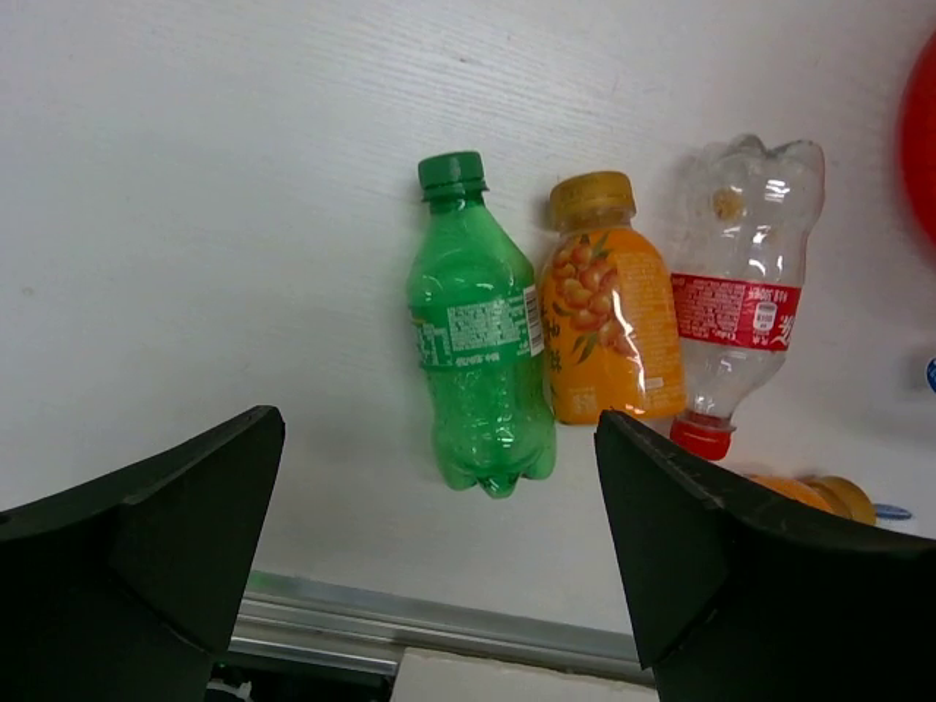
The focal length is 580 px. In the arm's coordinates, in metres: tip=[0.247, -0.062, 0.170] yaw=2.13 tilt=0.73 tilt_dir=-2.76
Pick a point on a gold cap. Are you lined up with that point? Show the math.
Gold cap: pixel (603, 189)
Where the gripper would land if lowered vertically: (403, 338)
Error right in the picture ≈ 0.091 m
Error up in the picture ≈ 0.073 m
Picture right, in the arm's axes = (cos(yaw), sin(yaw)) = (cos(2.13), sin(2.13)) = (-0.531, 0.848)
Picture up, in the arm's axes = (-sin(yaw), cos(yaw)) = (-0.848, -0.531)
Move = error right · picture right + error up · picture up = 0.091 · (-0.531, 0.848) + 0.073 · (-0.848, -0.531) = (-0.110, 0.038) m
New position = tip + move = (0.247, -0.062) + (-0.110, 0.038) = (0.137, -0.024) m
Length of the move = √((-0.110)² + 0.038²) = 0.116 m
Lined up (within 0.02 m)? 0.116 ≥ 0.02, so no
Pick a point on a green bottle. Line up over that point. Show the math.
Green bottle: pixel (470, 285)
Where the gripper would land if lowered vertically: (403, 338)
Error right in the picture ≈ 0.026 m
Error up in the picture ≈ 0.031 m
Picture right, in the arm's axes = (cos(yaw), sin(yaw)) = (cos(2.13), sin(2.13)) = (-0.531, 0.848)
Picture up, in the arm's axes = (-sin(yaw), cos(yaw)) = (-0.848, -0.531)
Move = error right · picture right + error up · picture up = 0.026 · (-0.531, 0.848) + 0.031 · (-0.848, -0.531) = (-0.040, 0.006) m
New position = tip + move = (0.247, -0.062) + (-0.040, 0.006) = (0.207, -0.056) m
Length of the move = √((-0.040)² + 0.006²) = 0.040 m
Already lined up (within 0.02 m)? 0.040 ≥ 0.02, so no
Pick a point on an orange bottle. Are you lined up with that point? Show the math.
Orange bottle: pixel (609, 318)
Where the gripper would land if lowered vertically: (403, 338)
Error right in the picture ≈ 0.086 m
Error up in the picture ≈ 0.016 m
Picture right, in the arm's axes = (cos(yaw), sin(yaw)) = (cos(2.13), sin(2.13)) = (-0.531, 0.848)
Picture up, in the arm's axes = (-sin(yaw), cos(yaw)) = (-0.848, -0.531)
Move = error right · picture right + error up · picture up = 0.086 · (-0.531, 0.848) + 0.016 · (-0.848, -0.531) = (-0.059, 0.064) m
New position = tip + move = (0.247, -0.062) + (-0.059, 0.064) = (0.188, 0.002) m
Length of the move = √((-0.059)² + 0.064²) = 0.087 m
Lined up (within 0.02 m)? 0.087 ≥ 0.02, so no
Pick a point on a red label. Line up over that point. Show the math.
Red label: pixel (733, 313)
Where the gripper would land if lowered vertically: (403, 338)
Error right in the picture ≈ 0.149 m
Error up in the picture ≈ 0.017 m
Picture right, in the arm's axes = (cos(yaw), sin(yaw)) = (cos(2.13), sin(2.13)) = (-0.531, 0.848)
Picture up, in the arm's axes = (-sin(yaw), cos(yaw)) = (-0.848, -0.531)
Move = error right · picture right + error up · picture up = 0.149 · (-0.531, 0.848) + 0.017 · (-0.848, -0.531) = (-0.094, 0.117) m
New position = tip + move = (0.247, -0.062) + (-0.094, 0.117) = (0.153, 0.055) m
Length of the move = √((-0.094)² + 0.117²) = 0.150 m
Already lined up (within 0.02 m)? 0.150 ≥ 0.02, so no
